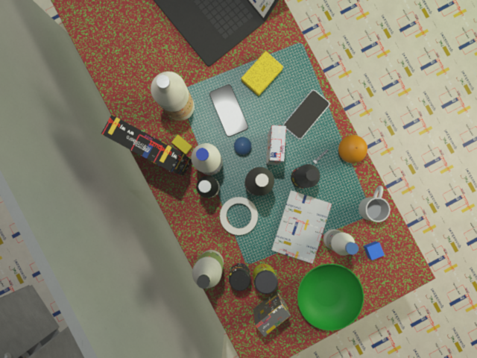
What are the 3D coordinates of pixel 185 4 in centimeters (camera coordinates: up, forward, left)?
(53.0, 138.5, 16.2)

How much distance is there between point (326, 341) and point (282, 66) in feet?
4.894

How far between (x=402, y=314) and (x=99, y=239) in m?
1.724

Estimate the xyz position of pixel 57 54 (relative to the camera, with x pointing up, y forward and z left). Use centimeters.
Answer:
(45.6, 167.8, 66.4)

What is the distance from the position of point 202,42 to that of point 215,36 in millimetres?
45

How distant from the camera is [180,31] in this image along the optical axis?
1.383m

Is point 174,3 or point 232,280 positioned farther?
point 174,3

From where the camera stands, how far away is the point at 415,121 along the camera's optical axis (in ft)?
7.546

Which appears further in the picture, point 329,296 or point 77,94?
point 77,94

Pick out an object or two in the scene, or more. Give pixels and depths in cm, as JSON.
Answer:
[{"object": "bottle", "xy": [206, 159], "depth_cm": 109.5}]

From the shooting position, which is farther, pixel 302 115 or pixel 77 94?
pixel 77 94

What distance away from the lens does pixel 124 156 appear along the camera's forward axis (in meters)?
1.910

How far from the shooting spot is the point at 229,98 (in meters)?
1.380

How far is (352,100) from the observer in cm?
230.3

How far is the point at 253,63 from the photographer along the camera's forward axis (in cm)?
139.2

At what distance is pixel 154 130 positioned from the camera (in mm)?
1386

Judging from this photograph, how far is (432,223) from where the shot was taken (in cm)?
228.5

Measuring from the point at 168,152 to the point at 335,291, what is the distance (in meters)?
0.664
